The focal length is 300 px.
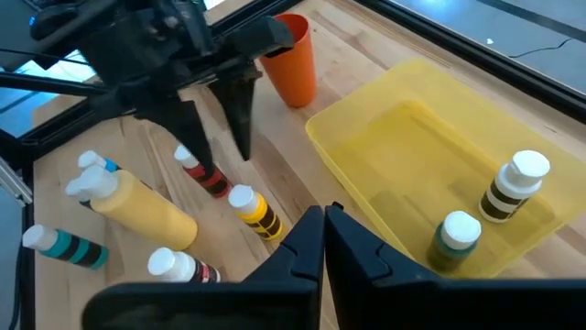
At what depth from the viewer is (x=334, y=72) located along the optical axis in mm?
516

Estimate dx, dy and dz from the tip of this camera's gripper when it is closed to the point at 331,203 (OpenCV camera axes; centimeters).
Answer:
(3.2, 3.1, 27.8)

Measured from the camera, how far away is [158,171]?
493 mm

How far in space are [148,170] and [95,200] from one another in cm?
21.4

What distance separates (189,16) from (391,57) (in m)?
0.372

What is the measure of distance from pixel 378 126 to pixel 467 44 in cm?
19.7

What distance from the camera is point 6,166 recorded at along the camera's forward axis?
53.0 cm

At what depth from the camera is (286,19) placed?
43.0 centimetres

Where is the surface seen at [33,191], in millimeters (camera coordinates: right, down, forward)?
(-492, 47, 543)

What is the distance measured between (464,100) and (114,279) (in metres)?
0.513

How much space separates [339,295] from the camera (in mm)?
81

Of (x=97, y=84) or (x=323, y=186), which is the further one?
(x=97, y=84)

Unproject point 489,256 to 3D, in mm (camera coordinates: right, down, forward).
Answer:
(201, 95, 311)

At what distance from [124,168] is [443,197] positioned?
0.506 m

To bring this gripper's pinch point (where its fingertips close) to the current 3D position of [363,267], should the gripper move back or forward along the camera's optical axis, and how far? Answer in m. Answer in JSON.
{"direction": "back", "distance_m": 0.047}

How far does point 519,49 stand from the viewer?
152.3 centimetres

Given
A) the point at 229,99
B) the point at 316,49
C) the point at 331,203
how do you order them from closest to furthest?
1. the point at 229,99
2. the point at 331,203
3. the point at 316,49

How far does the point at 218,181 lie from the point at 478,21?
76.31 inches

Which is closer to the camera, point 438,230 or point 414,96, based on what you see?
point 438,230

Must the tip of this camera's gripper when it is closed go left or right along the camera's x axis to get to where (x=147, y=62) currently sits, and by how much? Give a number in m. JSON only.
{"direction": "left", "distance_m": 0.105}

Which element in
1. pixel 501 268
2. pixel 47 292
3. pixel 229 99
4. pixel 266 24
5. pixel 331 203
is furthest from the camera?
pixel 47 292

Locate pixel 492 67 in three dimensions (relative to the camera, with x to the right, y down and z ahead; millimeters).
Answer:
(280, -143, 428)

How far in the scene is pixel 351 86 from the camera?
19.23 inches

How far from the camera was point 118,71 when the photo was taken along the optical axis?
0.189m

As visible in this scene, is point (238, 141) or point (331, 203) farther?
point (331, 203)

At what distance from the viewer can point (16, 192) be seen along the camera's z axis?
0.523 m

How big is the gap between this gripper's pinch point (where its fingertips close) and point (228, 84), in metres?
0.166
